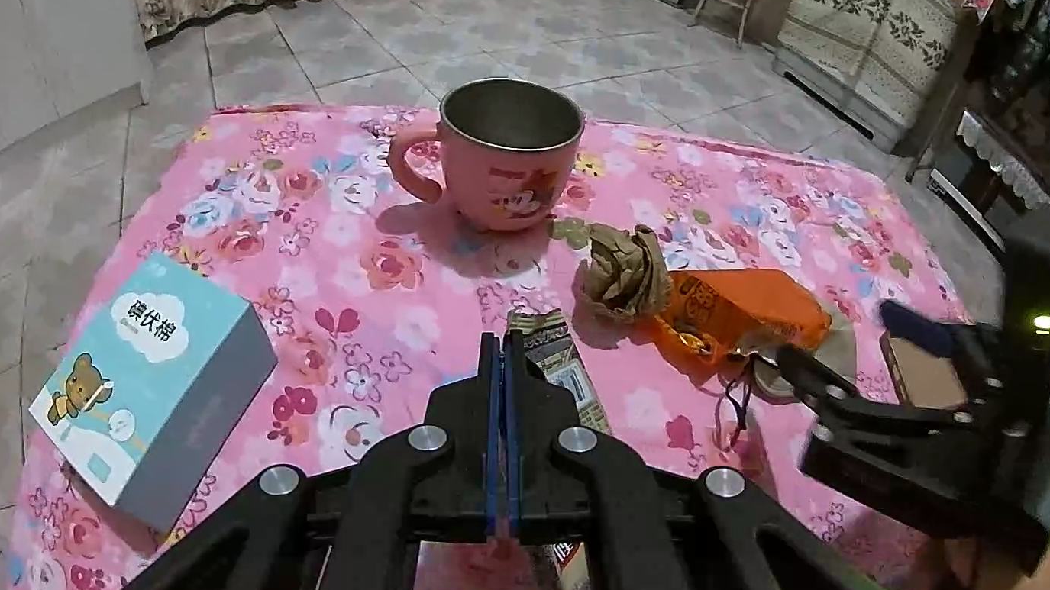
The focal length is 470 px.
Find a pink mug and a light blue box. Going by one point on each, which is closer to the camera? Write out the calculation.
Pink mug: pixel (518, 159), depth ≈ 22.8 cm
Light blue box: pixel (162, 373), depth ≈ 14.3 cm
Depths: 14.3 < 22.8
Answer: light blue box
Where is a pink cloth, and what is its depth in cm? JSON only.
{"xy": [374, 294], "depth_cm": 24.0}
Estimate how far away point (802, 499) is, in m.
0.172
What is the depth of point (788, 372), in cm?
18.2
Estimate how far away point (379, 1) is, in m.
1.856
